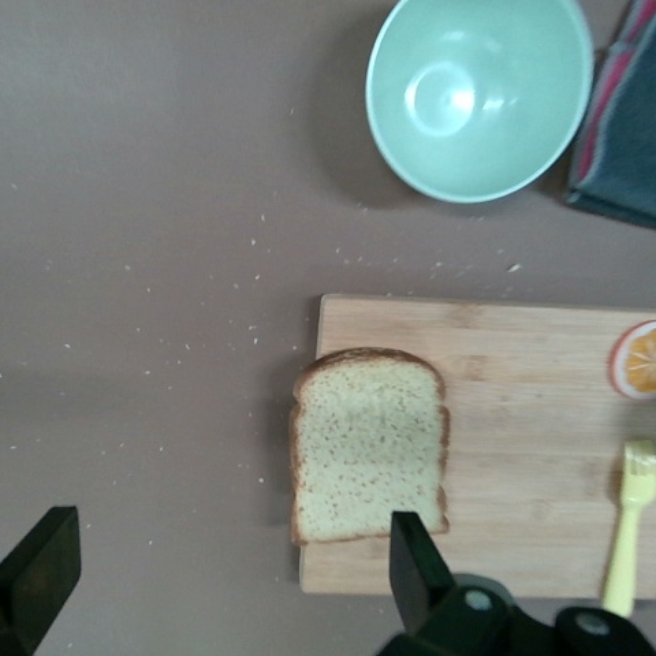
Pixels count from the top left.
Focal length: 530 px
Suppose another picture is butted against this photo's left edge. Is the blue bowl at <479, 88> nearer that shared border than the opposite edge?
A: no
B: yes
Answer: A: no
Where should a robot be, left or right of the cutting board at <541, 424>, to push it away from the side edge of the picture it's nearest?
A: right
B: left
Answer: A: right
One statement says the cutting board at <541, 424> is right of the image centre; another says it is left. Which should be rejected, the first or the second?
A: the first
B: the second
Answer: B: the second
